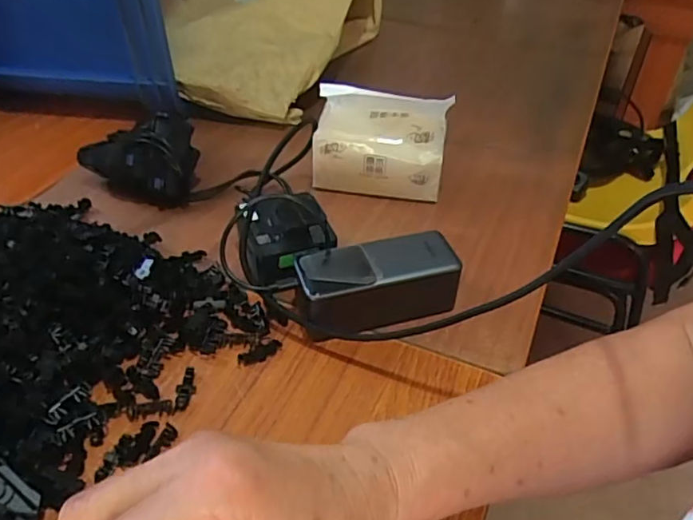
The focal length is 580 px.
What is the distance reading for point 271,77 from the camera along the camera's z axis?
712 millimetres

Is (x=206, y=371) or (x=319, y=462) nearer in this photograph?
(x=319, y=462)

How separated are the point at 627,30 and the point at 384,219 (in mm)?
1986

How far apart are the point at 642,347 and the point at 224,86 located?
0.553 m

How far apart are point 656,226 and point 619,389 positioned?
673mm

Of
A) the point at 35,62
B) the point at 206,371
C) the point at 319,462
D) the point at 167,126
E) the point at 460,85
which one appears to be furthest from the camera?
the point at 460,85

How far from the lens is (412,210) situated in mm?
603

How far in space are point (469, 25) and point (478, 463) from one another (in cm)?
93.1

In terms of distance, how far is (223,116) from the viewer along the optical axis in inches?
28.67

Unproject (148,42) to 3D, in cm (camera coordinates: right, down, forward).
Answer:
(-21.7, -23.8, 65.6)

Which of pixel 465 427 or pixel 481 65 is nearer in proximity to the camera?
pixel 465 427

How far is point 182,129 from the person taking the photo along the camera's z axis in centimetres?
58.3

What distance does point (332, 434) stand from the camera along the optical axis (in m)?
0.402

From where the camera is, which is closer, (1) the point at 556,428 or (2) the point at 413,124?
(1) the point at 556,428

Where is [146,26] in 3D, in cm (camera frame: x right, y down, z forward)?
(-21.5, -25.2, 64.5)

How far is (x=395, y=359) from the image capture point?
445 mm

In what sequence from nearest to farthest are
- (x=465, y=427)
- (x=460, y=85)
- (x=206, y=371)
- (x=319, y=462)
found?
(x=319, y=462), (x=465, y=427), (x=206, y=371), (x=460, y=85)

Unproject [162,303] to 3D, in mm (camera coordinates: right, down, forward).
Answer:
(-147, 36, 469)

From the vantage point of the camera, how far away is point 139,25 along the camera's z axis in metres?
0.644

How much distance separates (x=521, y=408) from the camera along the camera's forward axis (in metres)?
0.279

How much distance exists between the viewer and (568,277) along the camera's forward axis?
0.962 metres

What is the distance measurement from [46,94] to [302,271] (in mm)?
484

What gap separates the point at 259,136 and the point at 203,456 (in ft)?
1.848
